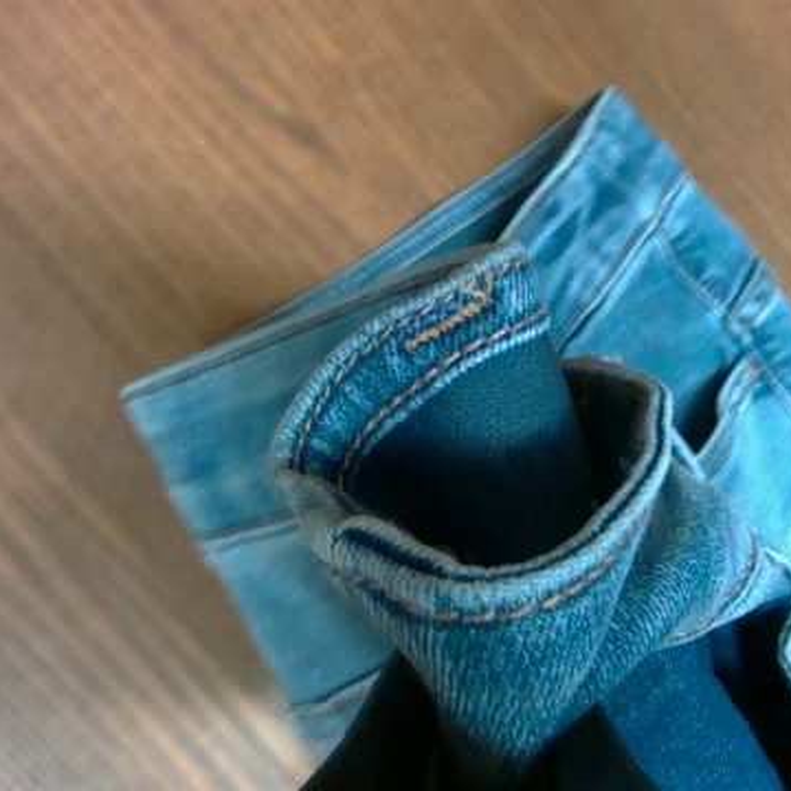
Tool tip moves 0.06 m along its heading. Still short of the denim located at [761, 519] afterwards? Yes or no?
Answer:
Yes
How far do I need to slide sideways to line up with the denim located at [761, 519]? I need it in m.
Answer:
0.100 m right.
